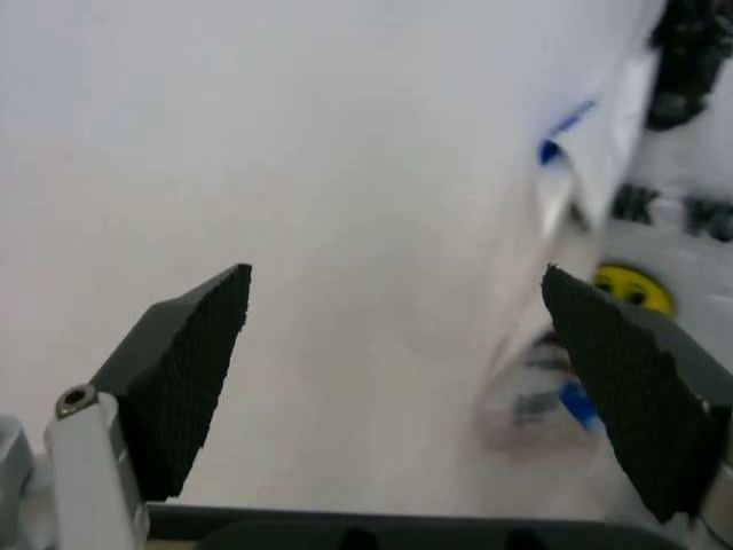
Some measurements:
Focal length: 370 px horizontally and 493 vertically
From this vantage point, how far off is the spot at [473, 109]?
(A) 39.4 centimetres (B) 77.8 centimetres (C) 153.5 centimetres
(A) 39.4 centimetres

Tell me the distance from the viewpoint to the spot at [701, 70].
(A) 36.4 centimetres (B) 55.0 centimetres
(A) 36.4 centimetres

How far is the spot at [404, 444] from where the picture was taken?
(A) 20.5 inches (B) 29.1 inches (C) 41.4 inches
(A) 20.5 inches

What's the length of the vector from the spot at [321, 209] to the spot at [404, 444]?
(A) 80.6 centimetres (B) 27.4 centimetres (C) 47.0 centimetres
(B) 27.4 centimetres

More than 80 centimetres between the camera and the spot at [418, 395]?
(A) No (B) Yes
(A) No

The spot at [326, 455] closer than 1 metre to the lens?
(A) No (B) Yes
(B) Yes

